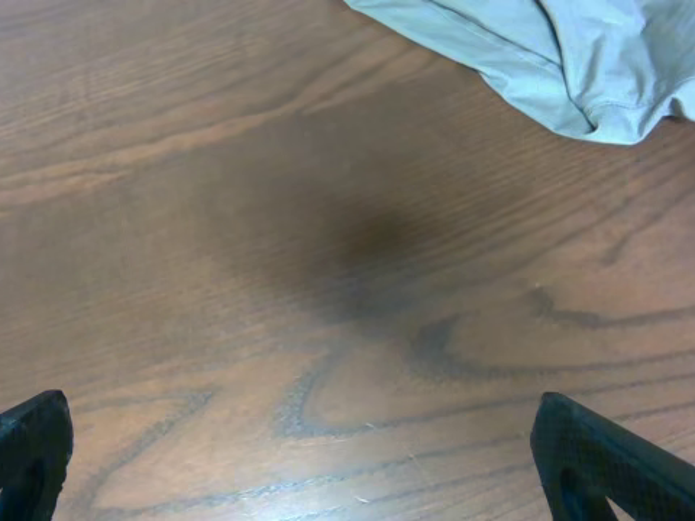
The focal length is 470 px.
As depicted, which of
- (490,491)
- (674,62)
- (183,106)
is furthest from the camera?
(183,106)

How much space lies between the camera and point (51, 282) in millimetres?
322

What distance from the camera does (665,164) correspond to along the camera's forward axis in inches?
12.94

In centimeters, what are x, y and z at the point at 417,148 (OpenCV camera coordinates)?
(4.9, -8.0, 34.3)

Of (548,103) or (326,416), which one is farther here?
(548,103)

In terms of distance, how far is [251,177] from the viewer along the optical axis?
0.342 meters

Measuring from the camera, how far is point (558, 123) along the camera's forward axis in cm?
33.9

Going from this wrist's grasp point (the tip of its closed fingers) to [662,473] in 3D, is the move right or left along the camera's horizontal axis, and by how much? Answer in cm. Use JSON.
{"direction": "right", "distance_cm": 5.3}

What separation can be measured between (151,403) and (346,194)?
19.2cm

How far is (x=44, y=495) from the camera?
0.081 m

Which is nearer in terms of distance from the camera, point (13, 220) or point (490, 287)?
point (490, 287)

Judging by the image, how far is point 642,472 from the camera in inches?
2.82

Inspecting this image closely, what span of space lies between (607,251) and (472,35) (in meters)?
0.188

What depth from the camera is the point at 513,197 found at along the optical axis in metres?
0.327

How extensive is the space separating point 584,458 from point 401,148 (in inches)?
11.17

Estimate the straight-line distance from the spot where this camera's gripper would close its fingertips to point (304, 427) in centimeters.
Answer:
20.2

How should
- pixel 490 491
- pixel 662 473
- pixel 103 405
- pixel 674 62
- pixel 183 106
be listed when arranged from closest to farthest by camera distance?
1. pixel 662 473
2. pixel 490 491
3. pixel 103 405
4. pixel 674 62
5. pixel 183 106

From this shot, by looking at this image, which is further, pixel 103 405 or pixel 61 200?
pixel 61 200

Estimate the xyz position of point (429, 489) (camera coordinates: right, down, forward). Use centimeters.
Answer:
(4.5, 12.9, 27.0)

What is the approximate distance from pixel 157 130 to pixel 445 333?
0.265 m

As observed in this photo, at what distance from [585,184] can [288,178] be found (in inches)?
7.90

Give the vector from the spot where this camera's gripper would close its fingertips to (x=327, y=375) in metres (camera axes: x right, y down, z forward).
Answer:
(-0.003, 0.037, 0.199)

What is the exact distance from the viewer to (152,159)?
1.150 feet

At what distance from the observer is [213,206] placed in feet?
1.101

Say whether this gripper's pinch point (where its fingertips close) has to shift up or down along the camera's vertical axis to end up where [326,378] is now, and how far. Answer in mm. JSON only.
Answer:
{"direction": "down", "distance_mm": 39}

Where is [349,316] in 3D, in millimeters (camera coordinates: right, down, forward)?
(1, 36, 305)

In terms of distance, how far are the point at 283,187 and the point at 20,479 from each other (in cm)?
27.8
